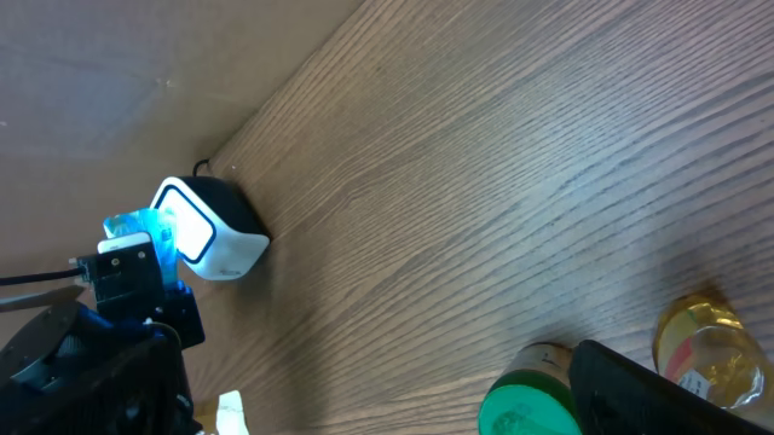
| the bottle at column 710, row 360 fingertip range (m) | 0.20 |
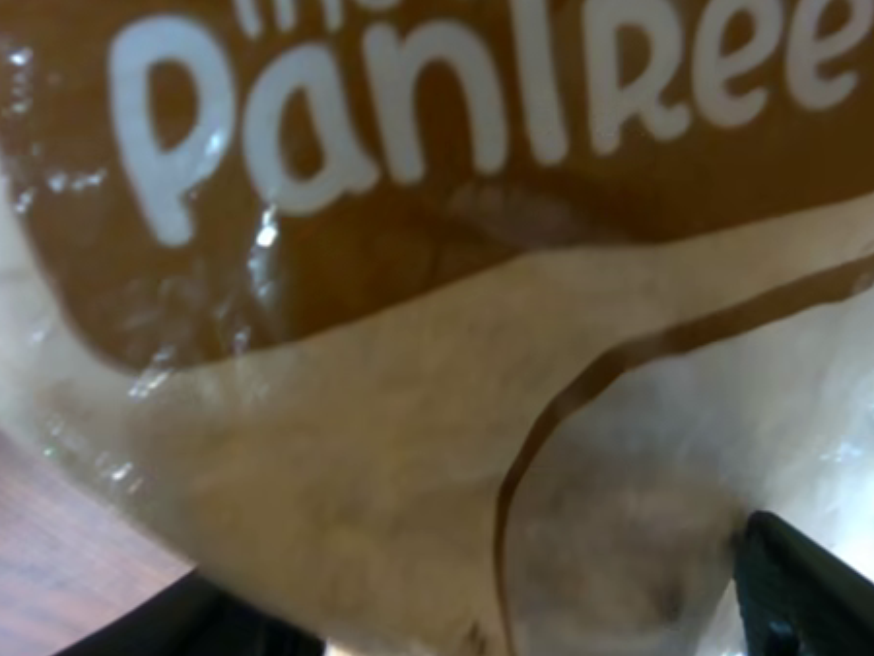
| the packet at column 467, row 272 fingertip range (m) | 0.04 |
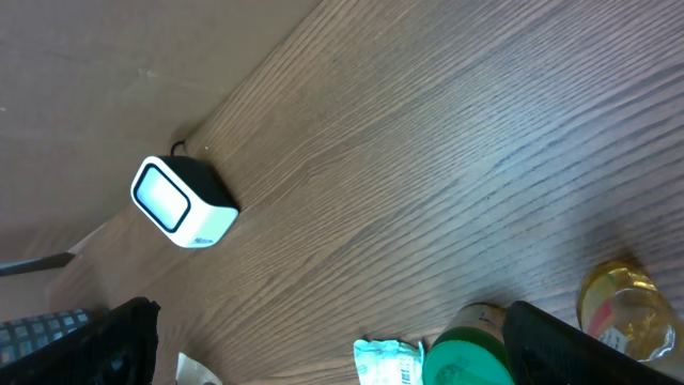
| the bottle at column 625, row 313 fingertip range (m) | 0.20 |
